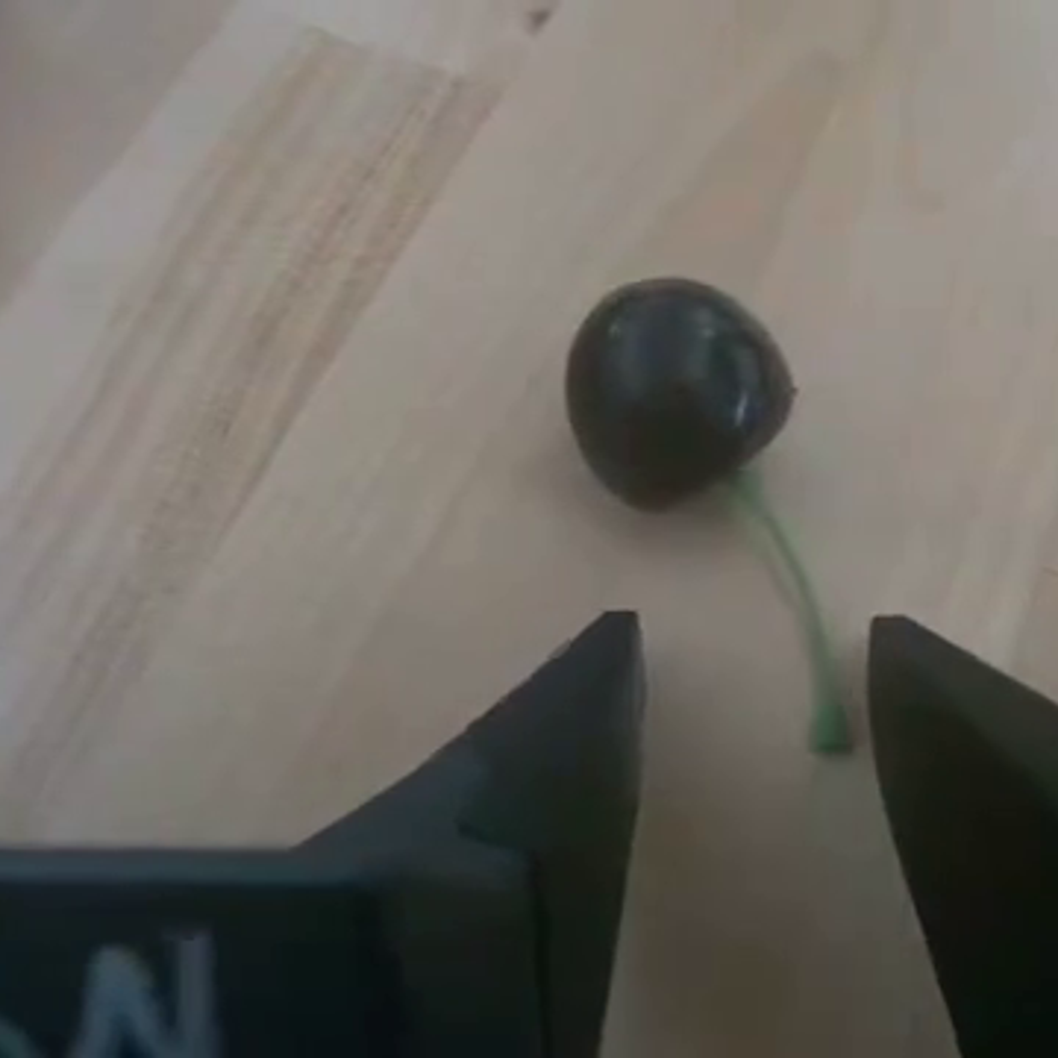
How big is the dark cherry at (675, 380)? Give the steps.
True size ≈ 2.4 cm
Endpoints: (575, 431), (769, 334)
Size in pixels = sqrt((769 - 575)^2 + (431 - 334)^2) = 217 px
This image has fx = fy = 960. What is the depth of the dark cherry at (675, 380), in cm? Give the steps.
Depth = focal length * true size / size in pixels = 960 * 2.4 / 217 = 10.6 cm
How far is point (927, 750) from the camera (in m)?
0.09
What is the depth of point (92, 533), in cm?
11.1
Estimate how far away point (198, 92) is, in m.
0.14
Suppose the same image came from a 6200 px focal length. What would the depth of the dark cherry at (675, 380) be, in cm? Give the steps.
Depth = focal length * true size / size in pixels = 6200 * 2.4 / 217 = 68.6 cm
